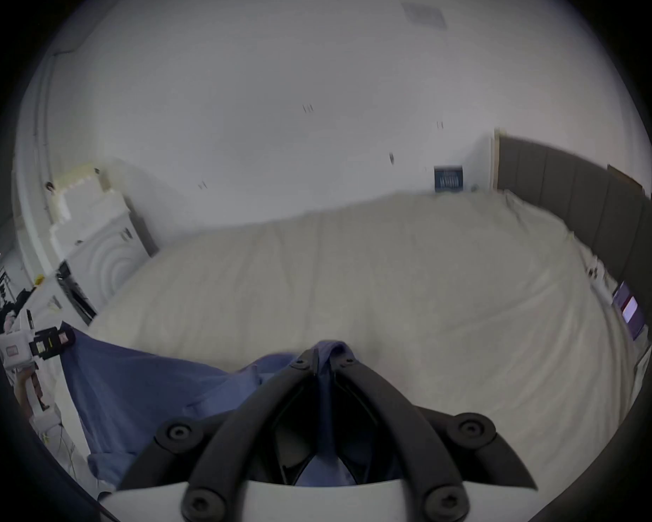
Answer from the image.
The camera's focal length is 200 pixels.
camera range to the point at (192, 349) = 34.5 centimeters
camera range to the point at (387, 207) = 76.3 centimeters
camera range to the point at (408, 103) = 68.0 centimeters
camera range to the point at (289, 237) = 70.9 centimeters
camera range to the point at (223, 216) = 100.8 centimeters
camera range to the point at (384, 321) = 33.9 centimeters
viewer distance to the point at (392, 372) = 25.9 centimeters
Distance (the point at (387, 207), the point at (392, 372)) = 64.8 centimeters
